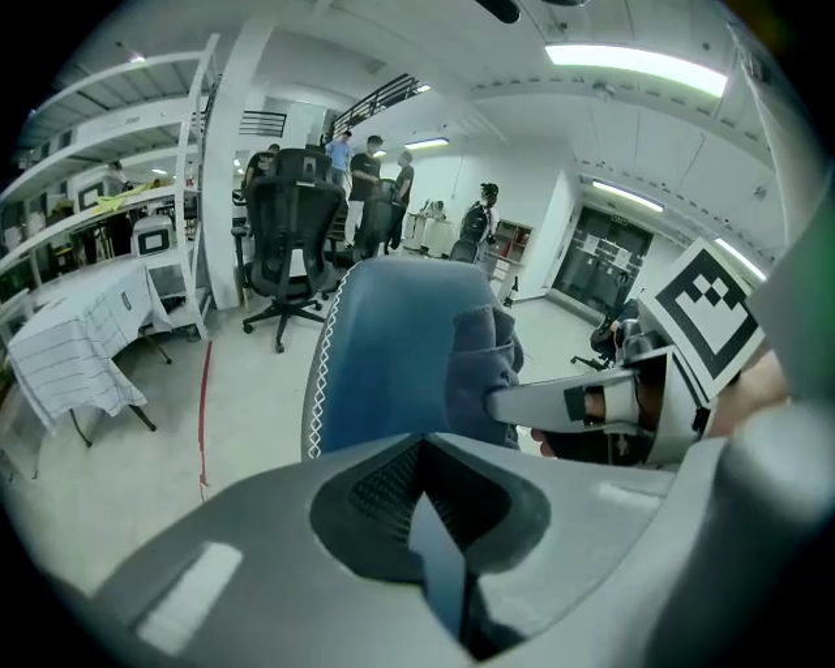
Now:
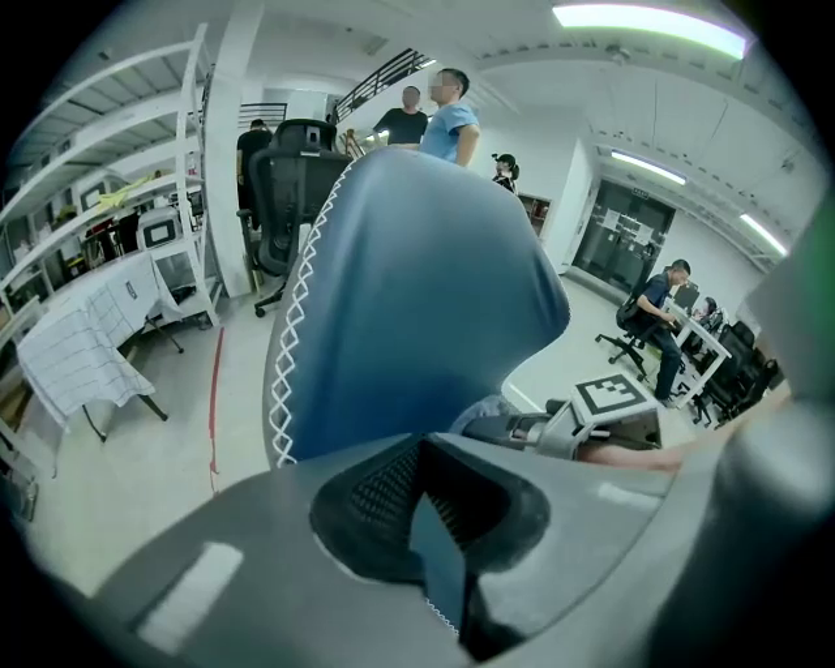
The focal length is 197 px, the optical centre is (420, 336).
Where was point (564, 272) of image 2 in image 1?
[544, 294]
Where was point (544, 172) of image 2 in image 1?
[527, 201]
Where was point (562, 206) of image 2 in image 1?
[543, 233]
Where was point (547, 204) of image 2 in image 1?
[528, 231]
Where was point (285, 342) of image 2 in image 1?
[313, 410]
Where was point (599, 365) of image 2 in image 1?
hidden
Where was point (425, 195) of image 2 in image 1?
[397, 292]
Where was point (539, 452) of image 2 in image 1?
hidden
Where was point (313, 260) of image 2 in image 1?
[325, 360]
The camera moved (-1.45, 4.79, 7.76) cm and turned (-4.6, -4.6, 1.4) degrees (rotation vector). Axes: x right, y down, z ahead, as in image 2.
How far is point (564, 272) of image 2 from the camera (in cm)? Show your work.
Match in image 1: (544, 294)
Lens distortion: too large to triangulate
Estimated depth ≈ 359.0 cm
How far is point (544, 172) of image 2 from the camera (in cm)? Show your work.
Match in image 1: (527, 201)
Lens distortion: too large to triangulate
Estimated depth ≈ 207.8 cm
